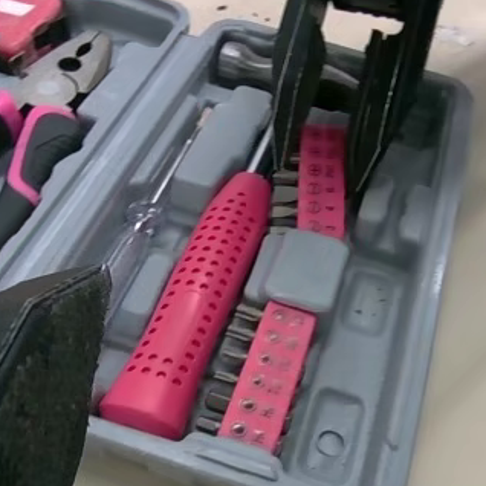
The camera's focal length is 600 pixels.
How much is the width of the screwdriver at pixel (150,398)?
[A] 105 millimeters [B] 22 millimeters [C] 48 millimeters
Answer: B
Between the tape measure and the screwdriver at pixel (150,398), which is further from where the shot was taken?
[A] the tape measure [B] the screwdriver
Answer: A
